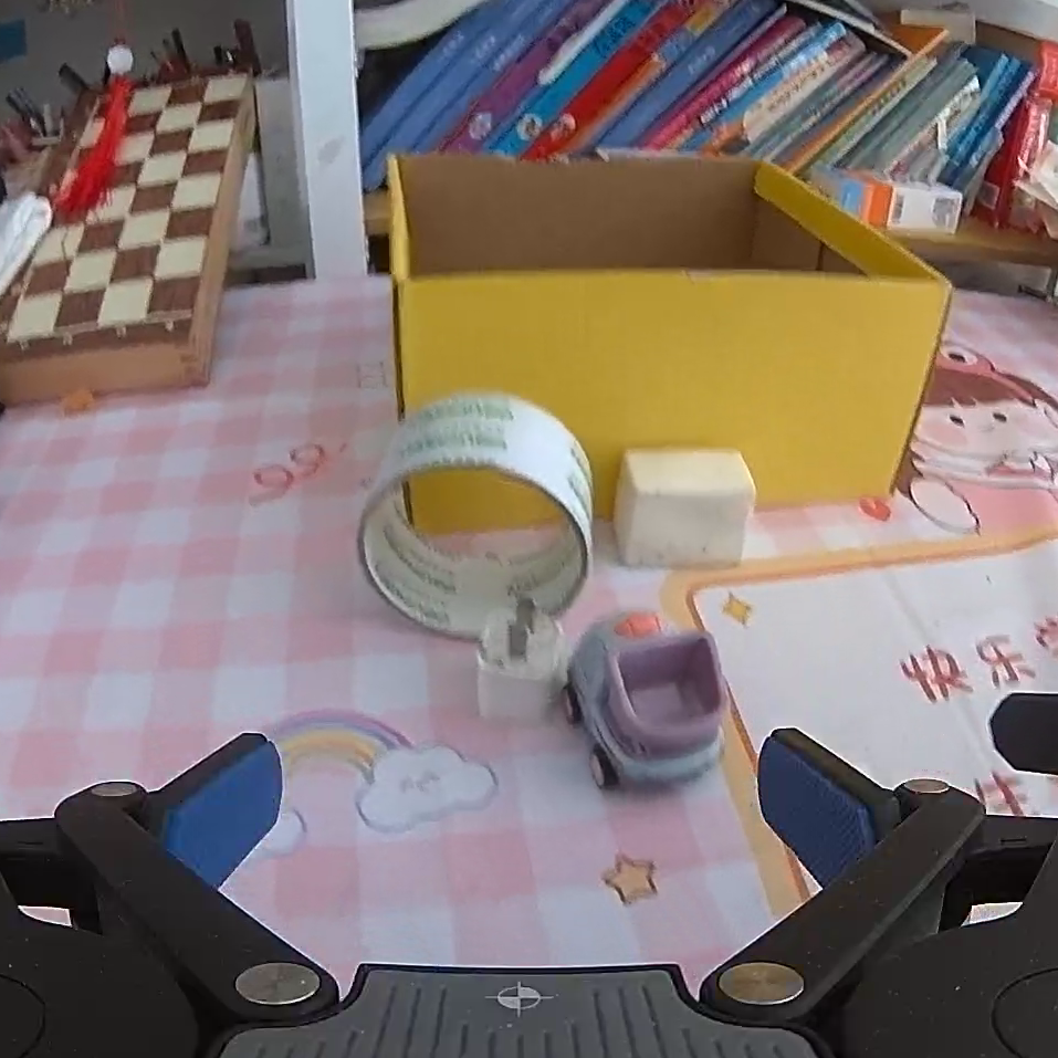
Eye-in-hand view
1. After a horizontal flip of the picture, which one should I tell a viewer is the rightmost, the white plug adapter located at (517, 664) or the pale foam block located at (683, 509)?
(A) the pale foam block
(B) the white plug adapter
(B) the white plug adapter
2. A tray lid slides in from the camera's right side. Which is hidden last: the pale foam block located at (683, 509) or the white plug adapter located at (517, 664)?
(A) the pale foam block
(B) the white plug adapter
(B) the white plug adapter
